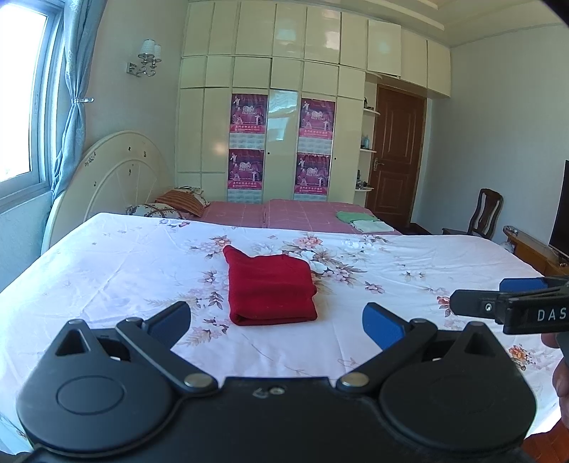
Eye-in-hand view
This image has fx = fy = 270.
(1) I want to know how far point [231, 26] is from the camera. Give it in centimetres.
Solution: Around 212.7 centimetres.
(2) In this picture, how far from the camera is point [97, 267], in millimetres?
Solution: Around 545 millimetres.
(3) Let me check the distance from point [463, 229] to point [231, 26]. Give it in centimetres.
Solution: Around 352.1 centimetres.
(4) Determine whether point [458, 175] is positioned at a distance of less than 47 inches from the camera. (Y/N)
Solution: N.
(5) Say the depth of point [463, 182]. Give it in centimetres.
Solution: Around 256.2 centimetres.
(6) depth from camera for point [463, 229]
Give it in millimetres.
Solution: Around 2598 millimetres.
